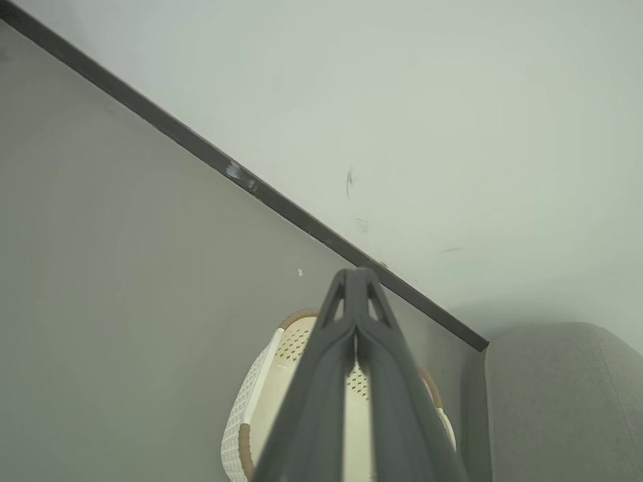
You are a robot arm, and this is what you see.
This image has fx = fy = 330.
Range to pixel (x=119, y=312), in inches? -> 19.9
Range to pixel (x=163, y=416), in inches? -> 18.0
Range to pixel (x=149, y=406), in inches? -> 17.9
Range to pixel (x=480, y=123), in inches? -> 20.6
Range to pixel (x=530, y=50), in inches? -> 17.1
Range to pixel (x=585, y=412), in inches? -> 17.9
